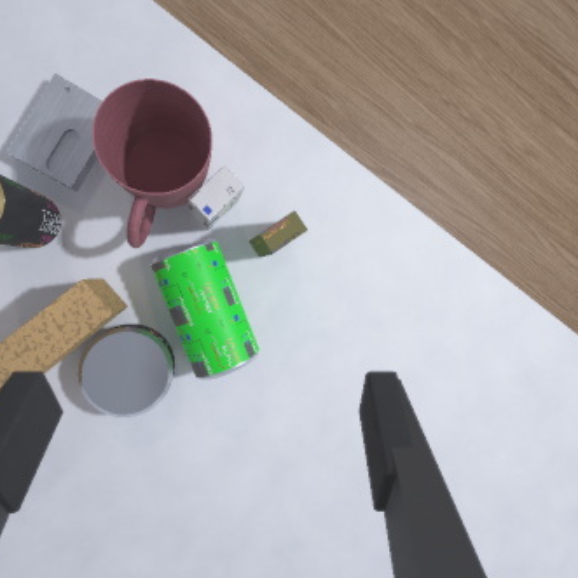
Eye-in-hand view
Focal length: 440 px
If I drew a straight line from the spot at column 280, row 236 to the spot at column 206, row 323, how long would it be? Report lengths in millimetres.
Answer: 102
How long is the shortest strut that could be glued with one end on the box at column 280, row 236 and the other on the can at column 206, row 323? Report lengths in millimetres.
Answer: 32
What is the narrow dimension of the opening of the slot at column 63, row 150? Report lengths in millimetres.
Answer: 16
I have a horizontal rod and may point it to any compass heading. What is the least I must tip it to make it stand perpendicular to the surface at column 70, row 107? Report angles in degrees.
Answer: 90
